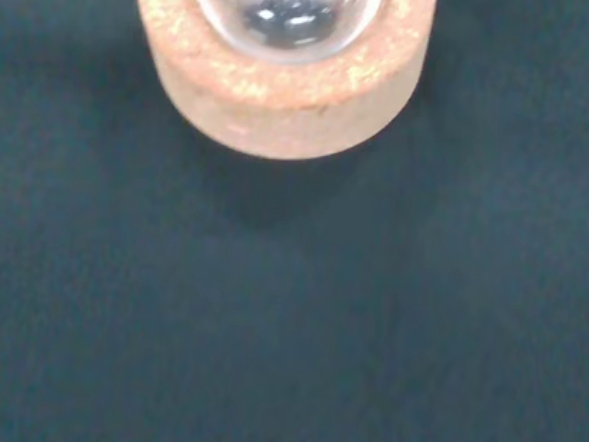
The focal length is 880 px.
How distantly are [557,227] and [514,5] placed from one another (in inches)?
2.77

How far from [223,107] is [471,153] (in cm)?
6.9

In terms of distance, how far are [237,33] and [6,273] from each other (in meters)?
0.082

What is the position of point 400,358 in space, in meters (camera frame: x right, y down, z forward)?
(0.026, 0.034, 0.215)

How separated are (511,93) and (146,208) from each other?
10.5cm

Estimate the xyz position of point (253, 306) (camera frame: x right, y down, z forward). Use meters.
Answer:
(-0.010, 0.021, 0.220)

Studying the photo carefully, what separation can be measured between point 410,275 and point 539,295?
0.033m

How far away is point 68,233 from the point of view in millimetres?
227

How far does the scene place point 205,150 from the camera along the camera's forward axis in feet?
0.775

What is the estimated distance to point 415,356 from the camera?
21.6cm

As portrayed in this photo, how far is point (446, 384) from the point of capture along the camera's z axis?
0.213 meters

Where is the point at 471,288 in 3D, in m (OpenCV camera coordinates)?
(0.045, 0.017, 0.223)

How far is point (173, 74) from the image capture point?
21.6 cm

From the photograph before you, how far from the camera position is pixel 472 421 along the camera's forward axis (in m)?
0.210

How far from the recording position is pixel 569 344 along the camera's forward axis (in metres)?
0.217

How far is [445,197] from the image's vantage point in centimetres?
23.2

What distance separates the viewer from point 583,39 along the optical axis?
9.91 inches

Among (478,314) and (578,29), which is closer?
(478,314)

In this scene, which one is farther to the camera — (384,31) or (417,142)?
(417,142)
